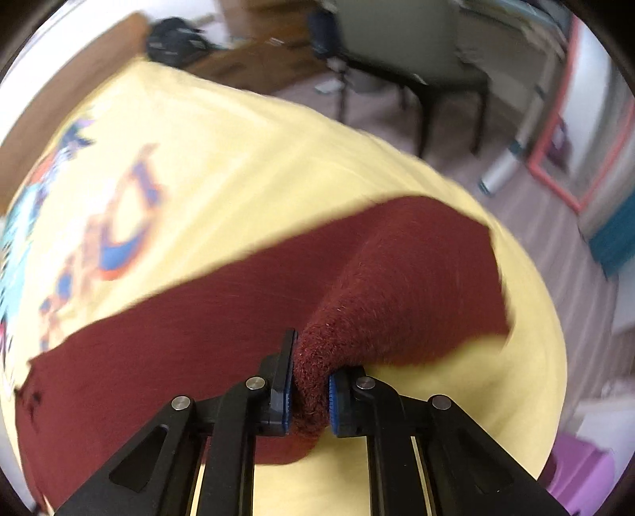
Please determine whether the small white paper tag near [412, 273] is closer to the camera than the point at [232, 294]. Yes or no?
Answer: can't see any small white paper tag
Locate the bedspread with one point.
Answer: [237, 151]
